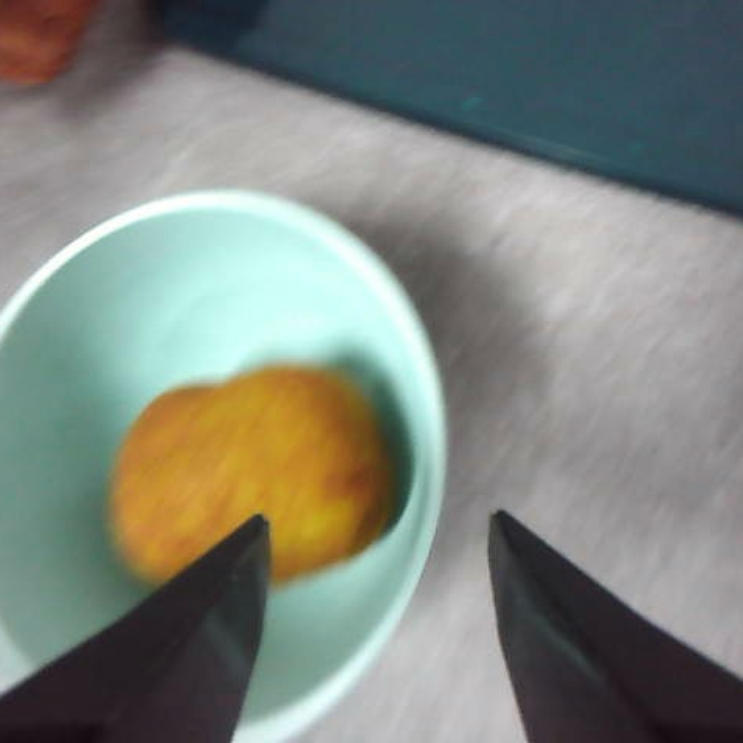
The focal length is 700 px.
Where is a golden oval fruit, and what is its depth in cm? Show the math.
Position in the image: (245, 472)
Opposite edges: (109, 517), (387, 445)
Span in the image = sqrt((387 - 109)^2 + (517 - 445)^2) = 287 px
Real span ≈ 7.3 cm
Distance from the camera = focal length * real span / span in the image = 700 * 7.3 / 287 = 17.8 cm
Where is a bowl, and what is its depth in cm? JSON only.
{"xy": [69, 355], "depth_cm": 18.9}
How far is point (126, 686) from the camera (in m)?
0.073
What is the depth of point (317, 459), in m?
0.162
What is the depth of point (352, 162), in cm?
21.9
